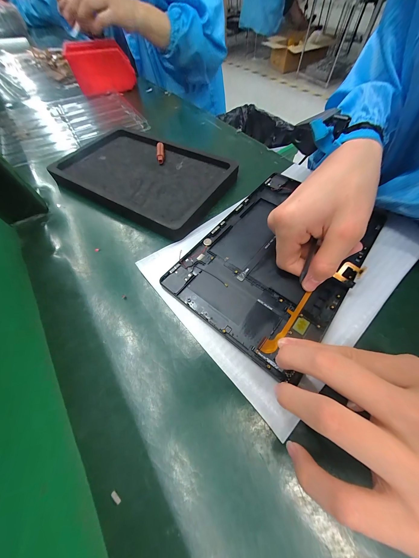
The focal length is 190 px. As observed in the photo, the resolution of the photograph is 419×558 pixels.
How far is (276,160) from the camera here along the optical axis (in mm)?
312

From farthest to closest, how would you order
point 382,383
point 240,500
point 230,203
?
point 230,203 → point 240,500 → point 382,383

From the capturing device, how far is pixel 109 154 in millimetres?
323

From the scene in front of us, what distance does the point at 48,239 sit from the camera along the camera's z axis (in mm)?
232

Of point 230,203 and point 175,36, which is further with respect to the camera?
point 175,36

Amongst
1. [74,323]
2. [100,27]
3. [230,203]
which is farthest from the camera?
[100,27]

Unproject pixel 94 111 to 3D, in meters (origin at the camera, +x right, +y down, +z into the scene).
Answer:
(-0.251, -0.367, 0.422)

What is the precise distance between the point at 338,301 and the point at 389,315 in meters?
0.047

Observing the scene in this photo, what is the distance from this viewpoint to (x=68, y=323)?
185 millimetres

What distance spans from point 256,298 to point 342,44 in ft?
9.195

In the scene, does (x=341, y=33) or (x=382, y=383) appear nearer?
(x=382, y=383)

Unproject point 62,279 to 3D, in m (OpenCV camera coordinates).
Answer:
(-0.161, 0.000, 0.211)

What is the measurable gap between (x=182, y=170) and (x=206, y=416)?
1.026 feet

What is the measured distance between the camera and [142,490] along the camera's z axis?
0.128 meters

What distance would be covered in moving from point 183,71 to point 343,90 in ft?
1.681

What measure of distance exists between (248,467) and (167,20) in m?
0.882

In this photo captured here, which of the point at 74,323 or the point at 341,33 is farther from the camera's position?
the point at 341,33

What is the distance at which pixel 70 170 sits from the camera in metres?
0.287

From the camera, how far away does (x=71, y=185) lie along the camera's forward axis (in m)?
0.274

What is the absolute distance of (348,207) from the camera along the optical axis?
0.156 metres

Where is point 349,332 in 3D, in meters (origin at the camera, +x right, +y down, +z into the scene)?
(0.123, 0.047, 0.170)

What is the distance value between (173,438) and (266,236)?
0.701 ft

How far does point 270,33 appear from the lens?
178.9 cm
